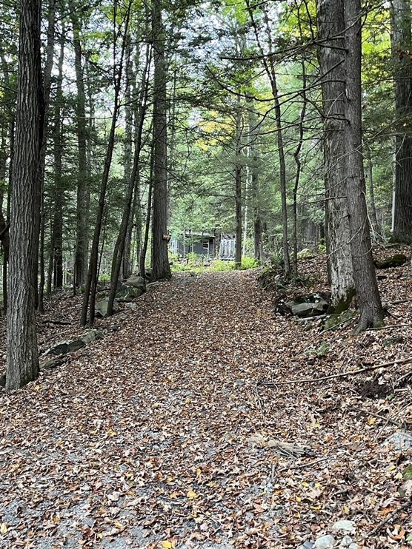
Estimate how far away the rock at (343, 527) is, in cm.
350.6
